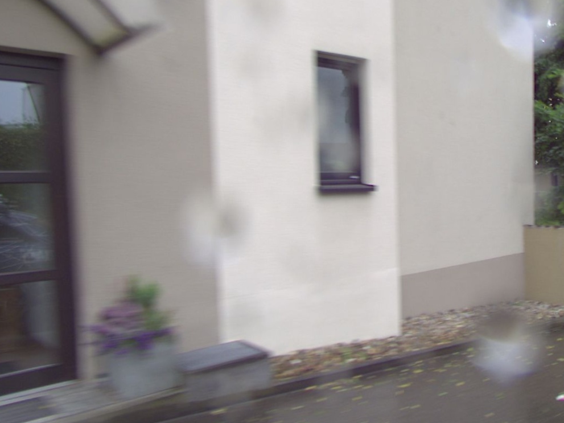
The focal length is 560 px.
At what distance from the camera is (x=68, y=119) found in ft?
13.7

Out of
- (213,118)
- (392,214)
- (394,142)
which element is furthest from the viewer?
(392,214)

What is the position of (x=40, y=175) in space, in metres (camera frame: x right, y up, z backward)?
(-1.60, 0.23, -4.10)

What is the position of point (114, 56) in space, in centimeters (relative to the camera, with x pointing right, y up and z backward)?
(-115, 105, -421)

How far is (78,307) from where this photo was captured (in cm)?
422

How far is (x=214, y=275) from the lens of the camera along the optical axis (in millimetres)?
4674

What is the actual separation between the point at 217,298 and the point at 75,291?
3.42ft

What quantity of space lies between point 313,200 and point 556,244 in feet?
14.7

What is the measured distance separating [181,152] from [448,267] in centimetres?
407

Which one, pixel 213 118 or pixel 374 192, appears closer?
pixel 213 118

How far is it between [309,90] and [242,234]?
56.5 inches

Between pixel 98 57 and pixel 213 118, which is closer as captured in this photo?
pixel 98 57

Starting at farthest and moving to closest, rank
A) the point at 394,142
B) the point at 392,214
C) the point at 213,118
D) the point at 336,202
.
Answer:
the point at 392,214 → the point at 394,142 → the point at 336,202 → the point at 213,118

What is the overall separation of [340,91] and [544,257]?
13.9 feet

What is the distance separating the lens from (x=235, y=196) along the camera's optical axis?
15.8 feet

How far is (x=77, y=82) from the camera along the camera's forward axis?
409cm

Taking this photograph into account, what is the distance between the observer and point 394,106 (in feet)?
19.1

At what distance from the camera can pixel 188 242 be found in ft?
14.9

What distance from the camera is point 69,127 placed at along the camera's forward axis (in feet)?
13.6

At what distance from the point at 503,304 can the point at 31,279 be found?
5.98 meters

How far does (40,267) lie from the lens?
4.17 m

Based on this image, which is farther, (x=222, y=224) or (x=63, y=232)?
(x=222, y=224)

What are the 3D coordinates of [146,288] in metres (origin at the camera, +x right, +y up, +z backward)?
(-0.94, -0.53, -4.19)
